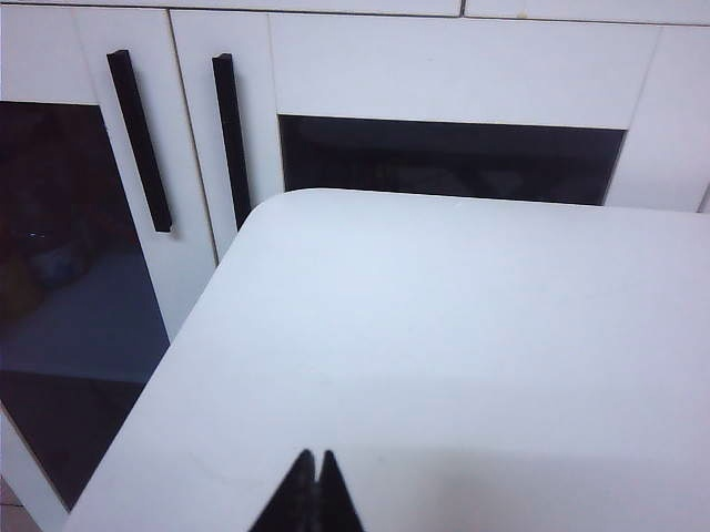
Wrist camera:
Q: What distance separates the spot at pixel (408, 446) from the camera?
A: Looks like 193 millimeters.
Q: What is the distance between the camera and the spot at pixel (452, 197)?
A: I'd estimate 357 millimeters.
Q: Depth of the spot at pixel (203, 513) from the viewer?
A: Approximately 171 millimeters.
Q: Which one is closer up, the spot at pixel (335, 154) or the spot at pixel (225, 472)?
A: The spot at pixel (225, 472) is nearer the lens.
Q: Which would the camera see as farther away: the spot at pixel (281, 457) or the spot at pixel (602, 119)?
A: the spot at pixel (602, 119)
